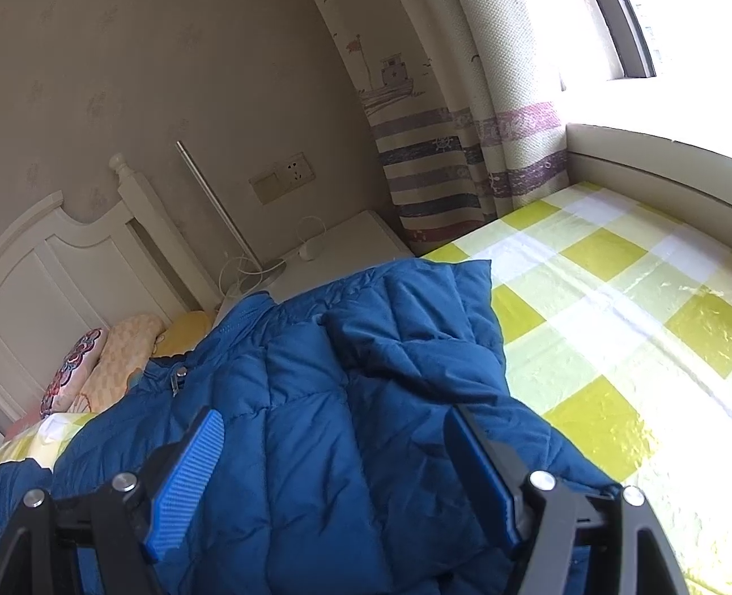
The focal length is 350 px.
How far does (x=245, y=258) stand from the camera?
1014 mm

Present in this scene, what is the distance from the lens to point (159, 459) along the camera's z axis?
0.07 m

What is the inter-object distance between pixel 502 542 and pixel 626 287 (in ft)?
0.69

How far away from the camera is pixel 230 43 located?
0.74 m

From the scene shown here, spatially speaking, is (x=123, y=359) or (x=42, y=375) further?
(x=42, y=375)

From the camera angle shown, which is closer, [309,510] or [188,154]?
[309,510]

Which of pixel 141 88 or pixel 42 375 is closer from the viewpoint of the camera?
pixel 141 88

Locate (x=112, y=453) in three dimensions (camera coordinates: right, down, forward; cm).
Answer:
(-21.8, 13.2, 22.4)

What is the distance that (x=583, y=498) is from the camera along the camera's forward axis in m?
0.07

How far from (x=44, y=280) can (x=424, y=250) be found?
127.4cm

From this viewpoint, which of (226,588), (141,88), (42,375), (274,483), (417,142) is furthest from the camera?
(42,375)

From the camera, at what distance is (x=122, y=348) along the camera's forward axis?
2.747 ft

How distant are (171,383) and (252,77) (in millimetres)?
875

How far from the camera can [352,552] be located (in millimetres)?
110

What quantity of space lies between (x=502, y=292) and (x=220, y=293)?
0.96 m

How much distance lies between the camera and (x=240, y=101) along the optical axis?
0.83 metres

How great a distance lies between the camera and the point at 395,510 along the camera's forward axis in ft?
0.38

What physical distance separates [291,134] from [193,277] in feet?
1.69

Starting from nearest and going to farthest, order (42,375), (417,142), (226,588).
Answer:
(226,588), (417,142), (42,375)

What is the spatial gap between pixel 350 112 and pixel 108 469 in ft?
3.22

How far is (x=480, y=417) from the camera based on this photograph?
0.13 metres

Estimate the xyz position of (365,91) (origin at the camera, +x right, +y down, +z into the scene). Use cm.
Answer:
(0.9, -43.2, 64.9)

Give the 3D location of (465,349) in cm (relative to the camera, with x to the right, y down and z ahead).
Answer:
(4.9, 2.5, 16.7)
